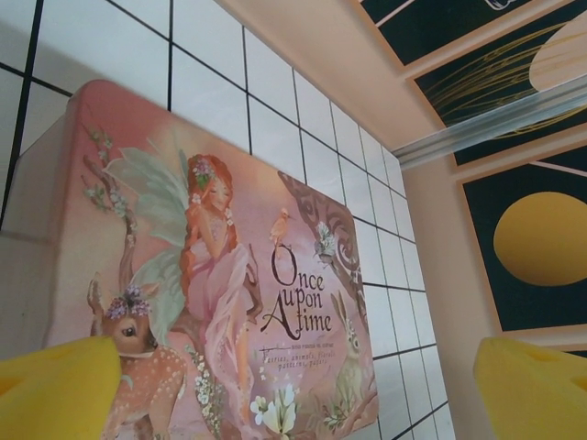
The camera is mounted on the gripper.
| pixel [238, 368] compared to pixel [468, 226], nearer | pixel [238, 368] |
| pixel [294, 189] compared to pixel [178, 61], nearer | pixel [294, 189] |
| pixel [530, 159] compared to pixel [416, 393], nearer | pixel [416, 393] |
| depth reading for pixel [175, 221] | 17.3 centimetres |
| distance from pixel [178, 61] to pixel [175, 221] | 21.9 centimetres |
